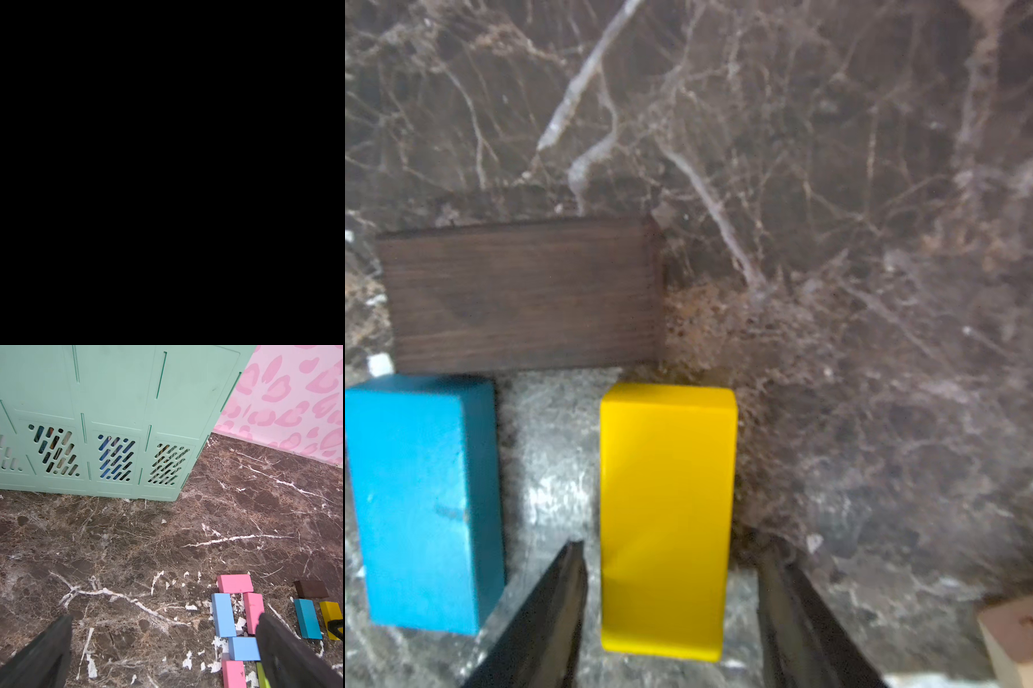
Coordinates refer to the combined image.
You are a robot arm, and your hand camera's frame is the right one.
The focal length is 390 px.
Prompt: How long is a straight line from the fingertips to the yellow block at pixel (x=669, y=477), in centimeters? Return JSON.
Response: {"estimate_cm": 2.6}

